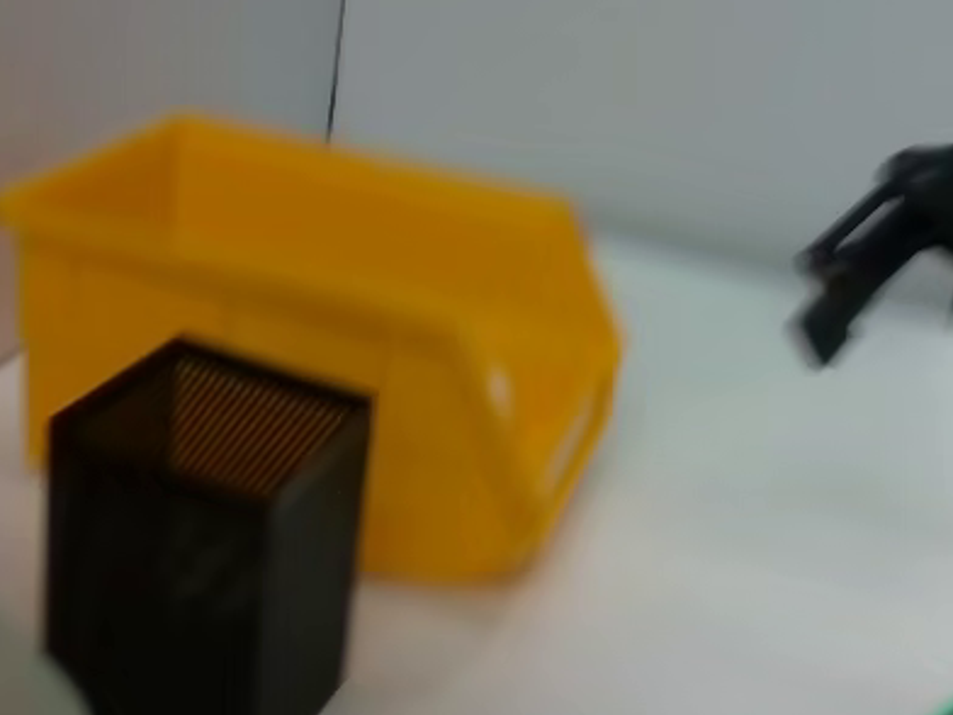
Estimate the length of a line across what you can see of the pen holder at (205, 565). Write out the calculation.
True size: about 9.5 cm
Opposite edges: (46, 552), (350, 590)
Size in pixels = sqrt((350 - 46)^2 + (590 - 552)^2) = 306 px
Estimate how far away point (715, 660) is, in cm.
52.5
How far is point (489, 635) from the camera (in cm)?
52.4
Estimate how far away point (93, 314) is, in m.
0.543
